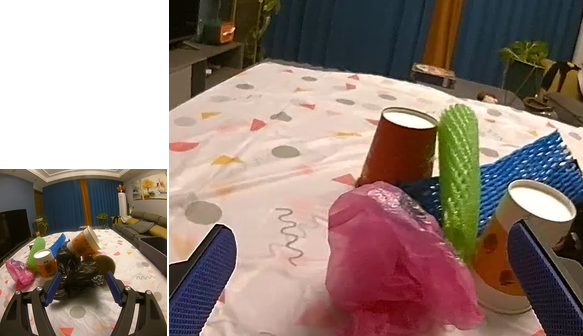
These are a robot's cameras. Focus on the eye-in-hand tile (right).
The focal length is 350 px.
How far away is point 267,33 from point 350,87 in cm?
292.9

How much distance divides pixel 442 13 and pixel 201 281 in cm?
331.2

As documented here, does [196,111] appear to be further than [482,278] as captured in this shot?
Yes

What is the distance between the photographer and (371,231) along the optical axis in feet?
0.569

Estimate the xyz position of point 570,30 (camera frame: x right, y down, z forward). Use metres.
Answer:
(1.996, -1.349, 2.912)

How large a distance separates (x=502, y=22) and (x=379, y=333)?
337.6 centimetres

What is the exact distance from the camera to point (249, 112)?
1.474 ft

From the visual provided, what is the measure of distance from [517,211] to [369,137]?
27.1 cm

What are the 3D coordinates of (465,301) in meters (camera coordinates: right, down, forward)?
(0.047, 0.071, 0.168)

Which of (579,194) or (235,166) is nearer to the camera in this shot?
(579,194)

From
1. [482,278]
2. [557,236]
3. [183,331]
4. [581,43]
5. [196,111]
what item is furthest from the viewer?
[581,43]

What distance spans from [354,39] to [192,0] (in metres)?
1.767

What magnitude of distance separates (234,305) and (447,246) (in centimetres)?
13.2

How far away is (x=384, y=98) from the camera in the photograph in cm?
61.3

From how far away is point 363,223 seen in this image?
0.565 ft

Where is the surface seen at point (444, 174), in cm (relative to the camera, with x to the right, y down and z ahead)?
(4.9, 0.5, 24.5)

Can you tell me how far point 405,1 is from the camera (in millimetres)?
2939

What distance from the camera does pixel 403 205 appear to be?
17.4cm

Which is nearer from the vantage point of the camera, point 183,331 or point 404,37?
point 183,331

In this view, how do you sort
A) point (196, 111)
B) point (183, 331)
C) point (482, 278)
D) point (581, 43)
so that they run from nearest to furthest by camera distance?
point (183, 331), point (482, 278), point (196, 111), point (581, 43)

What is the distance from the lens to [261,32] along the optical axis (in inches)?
85.26

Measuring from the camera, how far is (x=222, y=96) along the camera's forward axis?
49.0cm

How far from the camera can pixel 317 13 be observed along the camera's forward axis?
9.905 feet
